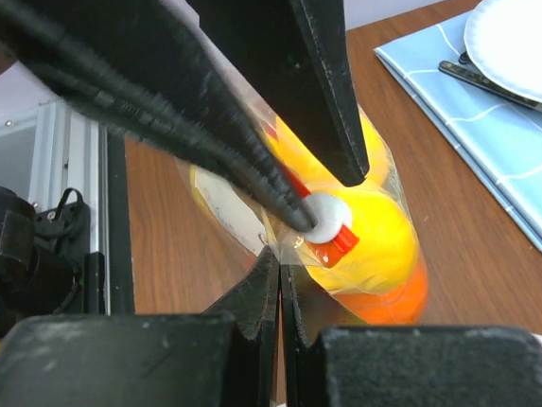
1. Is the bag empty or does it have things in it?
It has things in it
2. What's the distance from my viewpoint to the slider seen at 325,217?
~11.1 cm
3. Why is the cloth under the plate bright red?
The cloth isn't red; it's light blue with white lines.
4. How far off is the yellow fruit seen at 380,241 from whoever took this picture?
~19.2 cm
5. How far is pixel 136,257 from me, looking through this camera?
~39.4 cm
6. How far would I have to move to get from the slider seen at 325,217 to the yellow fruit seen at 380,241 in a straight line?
~9.2 cm
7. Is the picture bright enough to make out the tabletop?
Yes, it's well lit
